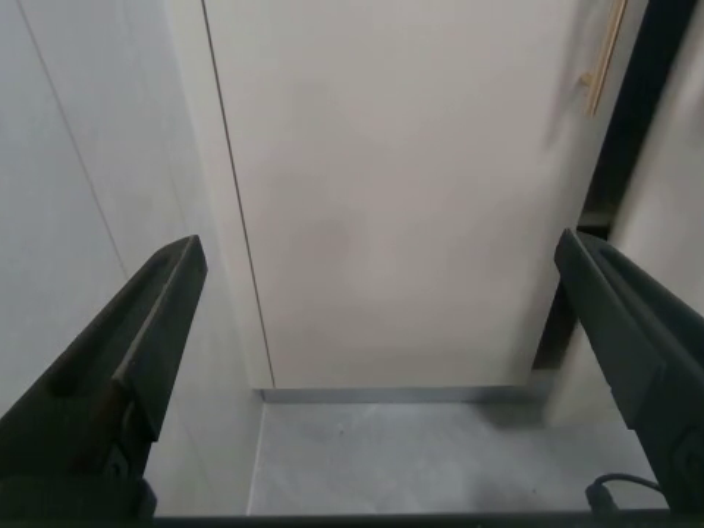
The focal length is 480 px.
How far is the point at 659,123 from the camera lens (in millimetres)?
492

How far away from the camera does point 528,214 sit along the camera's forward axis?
1.800 ft

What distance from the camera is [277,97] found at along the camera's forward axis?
0.44 m

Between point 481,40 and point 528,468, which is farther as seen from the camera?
point 528,468

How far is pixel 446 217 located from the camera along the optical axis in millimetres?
546

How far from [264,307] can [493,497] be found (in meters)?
0.44

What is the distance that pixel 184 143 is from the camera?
421 mm

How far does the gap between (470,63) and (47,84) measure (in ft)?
1.13

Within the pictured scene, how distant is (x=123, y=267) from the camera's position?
1.010ft

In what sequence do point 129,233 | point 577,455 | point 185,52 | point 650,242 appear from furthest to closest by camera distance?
point 577,455 → point 650,242 → point 185,52 → point 129,233

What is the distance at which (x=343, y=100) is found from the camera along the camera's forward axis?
45.1 centimetres

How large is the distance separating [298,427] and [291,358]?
0.528 ft

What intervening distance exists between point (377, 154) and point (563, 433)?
57.9 centimetres

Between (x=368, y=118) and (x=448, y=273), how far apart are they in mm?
227

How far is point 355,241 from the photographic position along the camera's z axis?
1.835 ft

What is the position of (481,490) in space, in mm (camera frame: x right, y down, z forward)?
(194, 340, 710)

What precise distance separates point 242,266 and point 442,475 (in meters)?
0.45

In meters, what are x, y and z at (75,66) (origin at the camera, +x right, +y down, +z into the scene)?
(-0.147, -0.105, 0.250)

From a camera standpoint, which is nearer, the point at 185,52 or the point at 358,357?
the point at 185,52

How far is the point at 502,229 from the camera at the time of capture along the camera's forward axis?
560 millimetres

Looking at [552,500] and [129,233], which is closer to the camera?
[129,233]

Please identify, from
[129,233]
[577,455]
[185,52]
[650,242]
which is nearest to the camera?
[129,233]

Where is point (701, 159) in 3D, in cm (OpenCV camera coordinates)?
(38.1, -11.4, 51.8)
